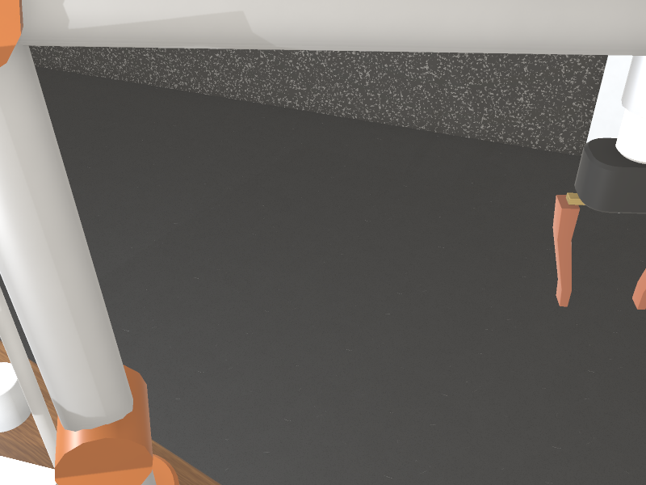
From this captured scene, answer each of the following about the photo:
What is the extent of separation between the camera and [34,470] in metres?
0.638

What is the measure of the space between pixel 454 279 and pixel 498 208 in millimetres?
483

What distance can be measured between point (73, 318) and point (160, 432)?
1306 millimetres

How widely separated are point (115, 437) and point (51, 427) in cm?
13.9

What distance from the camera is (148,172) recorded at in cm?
272.3

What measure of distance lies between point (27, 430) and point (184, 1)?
0.539 m

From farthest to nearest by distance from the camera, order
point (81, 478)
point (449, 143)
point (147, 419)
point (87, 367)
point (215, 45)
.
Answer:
point (449, 143)
point (147, 419)
point (81, 478)
point (87, 367)
point (215, 45)

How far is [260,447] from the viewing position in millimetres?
1604

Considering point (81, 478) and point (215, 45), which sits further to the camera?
point (81, 478)

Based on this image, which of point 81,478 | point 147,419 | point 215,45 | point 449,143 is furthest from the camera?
point 449,143

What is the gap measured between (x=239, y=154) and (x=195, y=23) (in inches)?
99.46

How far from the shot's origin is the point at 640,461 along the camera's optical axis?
1.561 m

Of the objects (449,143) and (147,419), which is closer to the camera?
(147,419)

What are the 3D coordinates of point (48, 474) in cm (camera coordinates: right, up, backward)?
(-26.8, -22.6, -63.4)

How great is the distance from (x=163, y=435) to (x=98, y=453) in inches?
47.61

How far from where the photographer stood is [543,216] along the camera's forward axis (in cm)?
242.5

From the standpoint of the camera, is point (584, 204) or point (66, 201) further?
point (584, 204)

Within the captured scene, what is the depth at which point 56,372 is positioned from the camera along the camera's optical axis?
0.458 meters

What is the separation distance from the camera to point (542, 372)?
1795 millimetres

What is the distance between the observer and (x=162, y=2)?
33.7cm

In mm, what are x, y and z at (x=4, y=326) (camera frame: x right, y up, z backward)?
(-253, -67, -516)

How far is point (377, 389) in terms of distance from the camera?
175.2 centimetres

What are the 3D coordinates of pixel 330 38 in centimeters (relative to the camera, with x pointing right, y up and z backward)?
(0.4, 11.9, -37.8)
